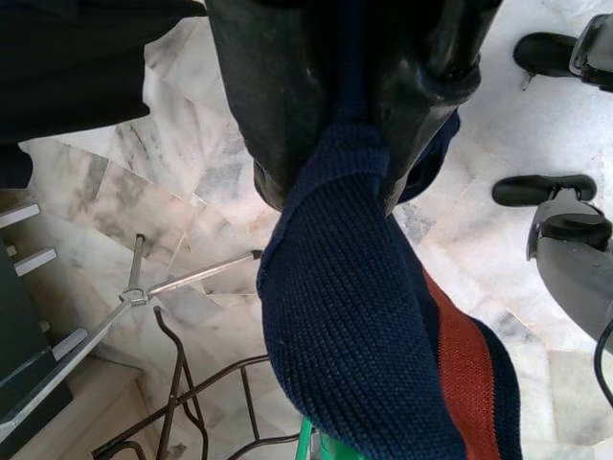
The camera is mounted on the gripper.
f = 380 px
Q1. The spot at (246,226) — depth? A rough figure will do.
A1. Around 43 inches

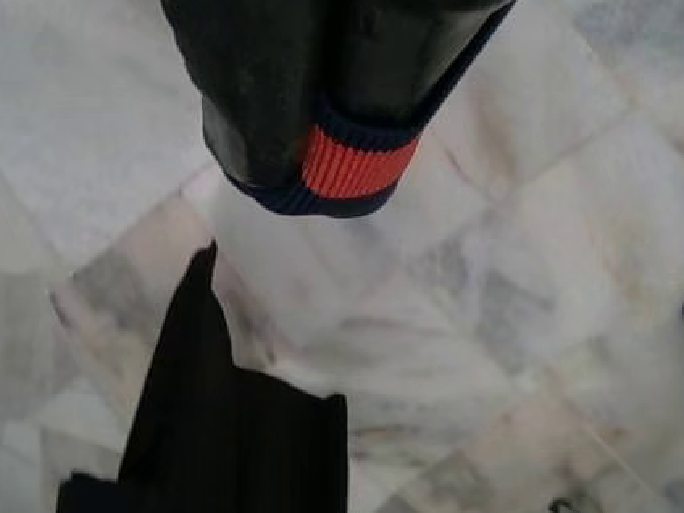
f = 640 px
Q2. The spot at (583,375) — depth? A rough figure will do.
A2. Around 38 inches

